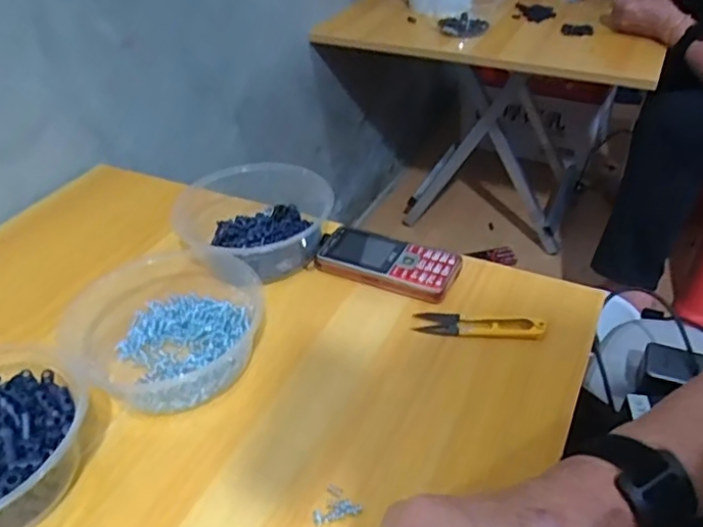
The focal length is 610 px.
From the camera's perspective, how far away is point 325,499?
38.9 cm

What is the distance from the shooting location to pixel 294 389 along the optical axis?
0.461 m

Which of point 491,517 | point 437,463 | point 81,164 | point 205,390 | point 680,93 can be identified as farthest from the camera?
point 680,93

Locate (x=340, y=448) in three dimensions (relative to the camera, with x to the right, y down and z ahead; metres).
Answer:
(-0.007, 0.127, 0.418)

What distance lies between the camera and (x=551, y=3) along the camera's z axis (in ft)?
3.785

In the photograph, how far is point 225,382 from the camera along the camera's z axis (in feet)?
1.488

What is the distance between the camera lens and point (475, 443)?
0.409 metres

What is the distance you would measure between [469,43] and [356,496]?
0.886m

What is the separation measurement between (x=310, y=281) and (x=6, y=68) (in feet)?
1.251

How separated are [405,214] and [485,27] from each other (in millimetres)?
532

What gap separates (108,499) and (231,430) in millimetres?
86

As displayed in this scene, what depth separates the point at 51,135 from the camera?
686 millimetres

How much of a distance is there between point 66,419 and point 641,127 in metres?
0.899

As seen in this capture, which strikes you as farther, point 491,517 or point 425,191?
point 425,191

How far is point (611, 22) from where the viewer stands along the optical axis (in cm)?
101.6

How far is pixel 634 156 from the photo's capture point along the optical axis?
984 millimetres

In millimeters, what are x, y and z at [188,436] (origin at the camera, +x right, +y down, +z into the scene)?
(-114, 122, 435)

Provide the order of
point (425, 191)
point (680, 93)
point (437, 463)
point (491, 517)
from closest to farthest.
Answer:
point (491, 517), point (437, 463), point (680, 93), point (425, 191)

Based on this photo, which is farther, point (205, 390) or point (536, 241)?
point (536, 241)

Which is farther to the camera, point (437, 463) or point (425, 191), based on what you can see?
point (425, 191)

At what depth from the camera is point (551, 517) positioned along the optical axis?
0.249m

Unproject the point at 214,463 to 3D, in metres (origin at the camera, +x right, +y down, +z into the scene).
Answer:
(-0.092, 0.135, 0.416)

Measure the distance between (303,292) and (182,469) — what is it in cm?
18.9
